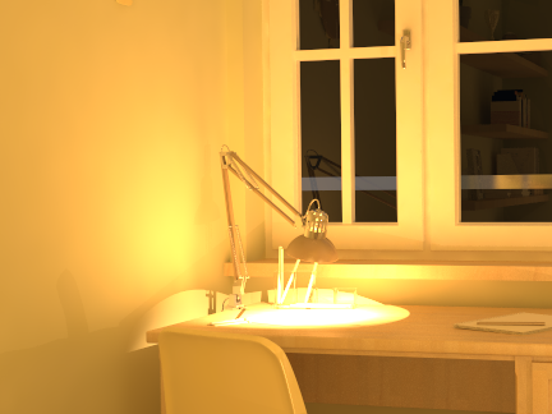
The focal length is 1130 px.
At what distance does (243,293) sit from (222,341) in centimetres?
98

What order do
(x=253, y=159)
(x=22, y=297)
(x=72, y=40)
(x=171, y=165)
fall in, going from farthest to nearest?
1. (x=253, y=159)
2. (x=171, y=165)
3. (x=72, y=40)
4. (x=22, y=297)

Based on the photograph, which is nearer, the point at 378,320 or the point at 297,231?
the point at 378,320

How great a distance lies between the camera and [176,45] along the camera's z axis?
127 inches

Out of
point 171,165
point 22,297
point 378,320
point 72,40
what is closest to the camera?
point 22,297

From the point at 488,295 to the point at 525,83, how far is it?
64 centimetres

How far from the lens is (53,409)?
8.80 feet

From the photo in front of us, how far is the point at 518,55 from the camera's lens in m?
3.32

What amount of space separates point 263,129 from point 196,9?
1.60ft

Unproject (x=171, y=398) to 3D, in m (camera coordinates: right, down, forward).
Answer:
(-0.22, 0.41, 2.49)

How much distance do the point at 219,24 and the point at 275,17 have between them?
0.21 metres

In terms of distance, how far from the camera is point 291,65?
3.58 m

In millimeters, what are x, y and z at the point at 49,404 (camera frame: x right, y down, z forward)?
(-516, 453, 2669)

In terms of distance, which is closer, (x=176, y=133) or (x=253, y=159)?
(x=176, y=133)

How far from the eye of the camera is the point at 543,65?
3.29 metres

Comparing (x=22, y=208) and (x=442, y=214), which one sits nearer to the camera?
(x=22, y=208)

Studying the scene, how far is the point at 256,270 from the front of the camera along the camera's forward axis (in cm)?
346

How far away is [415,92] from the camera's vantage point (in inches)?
135

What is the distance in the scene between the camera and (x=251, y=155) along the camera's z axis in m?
3.56

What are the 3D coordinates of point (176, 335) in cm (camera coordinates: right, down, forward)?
(-20, 27, 239)

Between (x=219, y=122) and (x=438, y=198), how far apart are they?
0.71m

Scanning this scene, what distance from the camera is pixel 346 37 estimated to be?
3.52 m

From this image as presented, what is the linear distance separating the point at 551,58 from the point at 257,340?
4.98 feet
